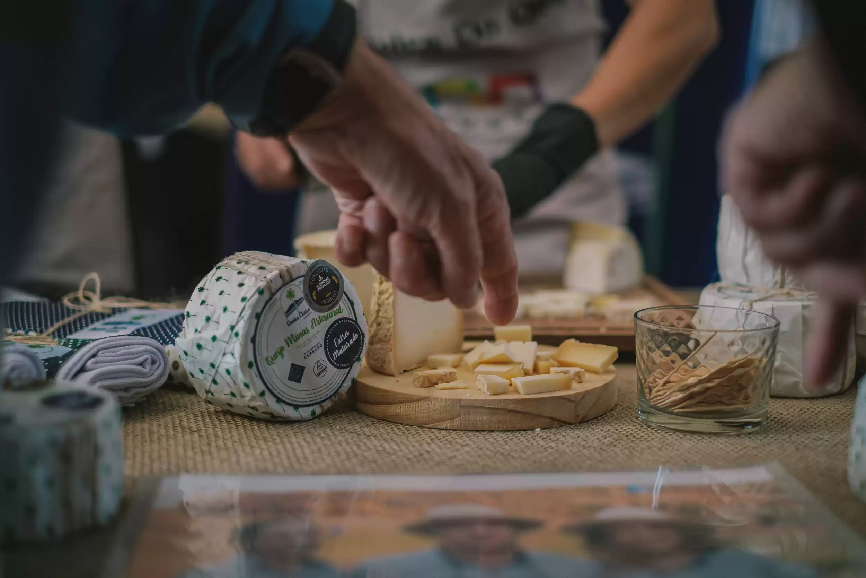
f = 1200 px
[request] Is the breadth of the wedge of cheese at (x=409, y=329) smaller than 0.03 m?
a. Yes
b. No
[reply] b. No
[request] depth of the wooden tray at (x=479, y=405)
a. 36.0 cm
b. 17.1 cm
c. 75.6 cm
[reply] c. 75.6 cm
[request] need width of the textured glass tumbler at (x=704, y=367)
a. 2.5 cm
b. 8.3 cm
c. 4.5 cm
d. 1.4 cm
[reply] b. 8.3 cm
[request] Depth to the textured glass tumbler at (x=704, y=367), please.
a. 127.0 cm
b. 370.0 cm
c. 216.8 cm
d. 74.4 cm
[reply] d. 74.4 cm
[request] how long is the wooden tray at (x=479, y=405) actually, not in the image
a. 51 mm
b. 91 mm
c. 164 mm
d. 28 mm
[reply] c. 164 mm
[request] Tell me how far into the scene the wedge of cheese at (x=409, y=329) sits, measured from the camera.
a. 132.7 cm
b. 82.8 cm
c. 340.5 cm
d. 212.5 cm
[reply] b. 82.8 cm
